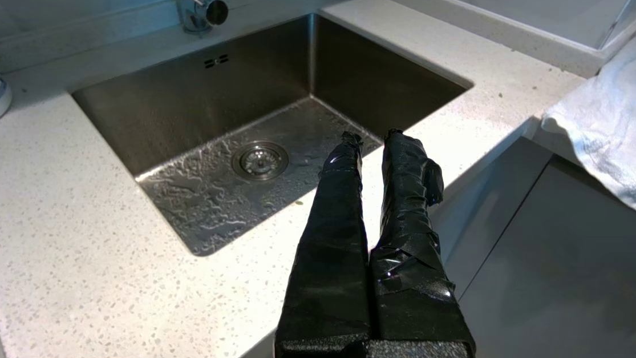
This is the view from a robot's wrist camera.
Give the depth of the spot at pixel (579, 24) relative to the camera. (Unit: cm)
59.6
what depth is the sink near (252, 124) at
(Unit: cm)
83.2
Looking at this photo, what's the depth of the spot at pixel (568, 233)? (Unit: cm)
60.0
How far does the spot at pixel (164, 111) lie from the point of view of this shot? (Unit: cm)
67.7
So how far is the spot at pixel (579, 24) from the spot at pixel (260, 237)? (Unit: cm)
62.0
Which is farther out, the spot at pixel (482, 266) or the spot at pixel (534, 258)?
spot at pixel (482, 266)
